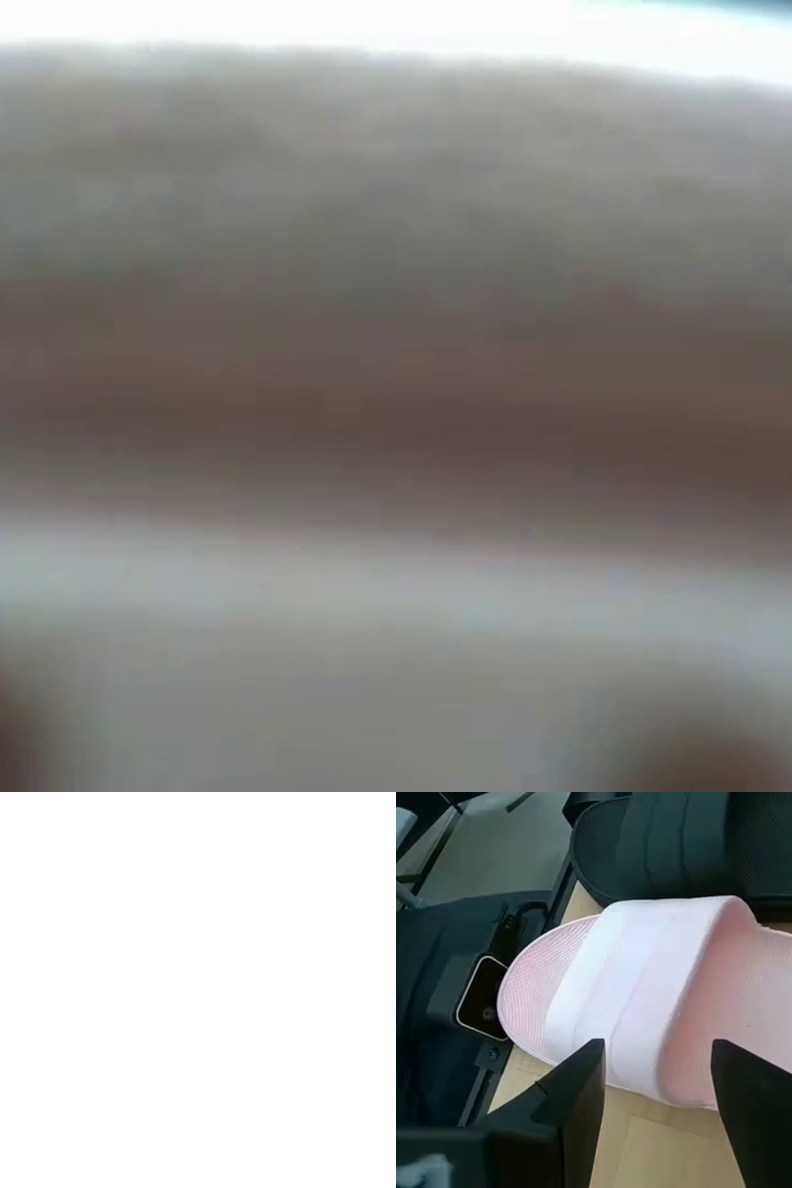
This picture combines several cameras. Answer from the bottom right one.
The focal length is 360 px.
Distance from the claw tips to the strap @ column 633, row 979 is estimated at 2.2 inches.
